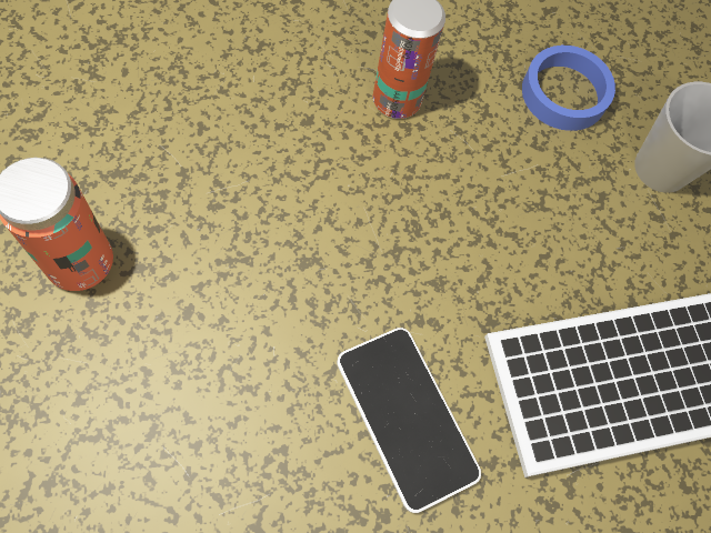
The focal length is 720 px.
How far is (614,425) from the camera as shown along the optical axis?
640 millimetres

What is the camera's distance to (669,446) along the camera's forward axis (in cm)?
65.1

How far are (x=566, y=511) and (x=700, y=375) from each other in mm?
180

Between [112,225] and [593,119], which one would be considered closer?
[112,225]

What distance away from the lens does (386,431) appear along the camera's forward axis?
62.6 centimetres

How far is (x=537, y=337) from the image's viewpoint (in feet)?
2.17

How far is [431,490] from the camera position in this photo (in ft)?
2.00

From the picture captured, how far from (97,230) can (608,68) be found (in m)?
0.56

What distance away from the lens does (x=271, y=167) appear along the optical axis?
2.386ft

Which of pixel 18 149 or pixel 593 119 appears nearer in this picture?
pixel 18 149

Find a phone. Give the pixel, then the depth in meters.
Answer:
[408,420], 0.631 meters

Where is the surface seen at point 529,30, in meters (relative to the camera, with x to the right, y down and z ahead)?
(0.200, -0.272, 0.827)

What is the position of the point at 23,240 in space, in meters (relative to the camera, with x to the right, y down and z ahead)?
(-0.257, -0.020, 0.556)

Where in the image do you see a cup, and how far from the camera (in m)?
(668,150), 0.694 m

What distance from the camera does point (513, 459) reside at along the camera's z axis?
0.63 metres

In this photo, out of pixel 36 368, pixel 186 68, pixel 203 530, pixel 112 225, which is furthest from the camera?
pixel 186 68

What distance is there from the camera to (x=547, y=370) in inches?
25.68

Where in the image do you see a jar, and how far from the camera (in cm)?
(53, 223), 54.4 cm

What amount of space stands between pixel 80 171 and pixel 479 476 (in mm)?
474

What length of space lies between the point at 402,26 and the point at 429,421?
1.155ft
